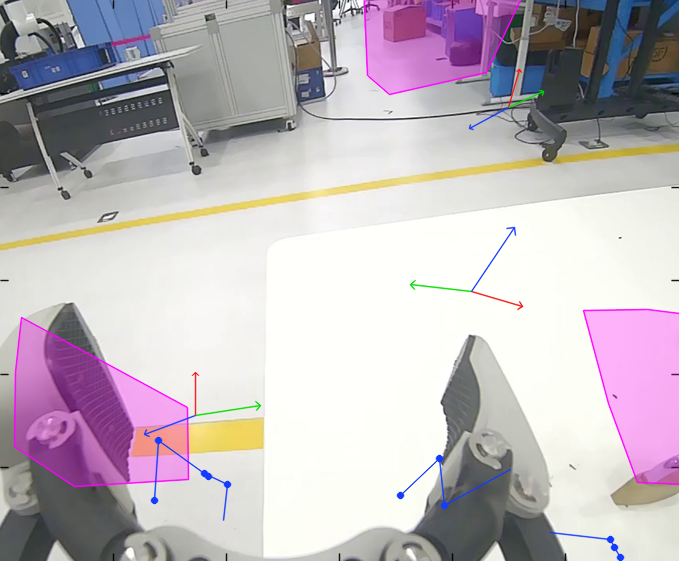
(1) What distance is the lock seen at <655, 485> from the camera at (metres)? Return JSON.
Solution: {"answer_m": 0.23}
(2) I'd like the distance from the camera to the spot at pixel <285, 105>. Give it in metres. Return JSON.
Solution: {"answer_m": 3.04}
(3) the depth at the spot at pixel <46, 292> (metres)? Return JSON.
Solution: {"answer_m": 1.67}
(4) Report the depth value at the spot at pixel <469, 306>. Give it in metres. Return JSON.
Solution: {"answer_m": 0.40}
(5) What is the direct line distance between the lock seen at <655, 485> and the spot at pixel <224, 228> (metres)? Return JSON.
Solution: {"answer_m": 1.98}
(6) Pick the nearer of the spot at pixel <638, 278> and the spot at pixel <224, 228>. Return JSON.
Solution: {"answer": "spot at pixel <638, 278>"}
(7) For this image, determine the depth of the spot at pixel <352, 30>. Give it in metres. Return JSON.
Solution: {"answer_m": 6.06}
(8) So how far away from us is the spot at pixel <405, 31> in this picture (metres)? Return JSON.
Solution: {"answer_m": 5.47}
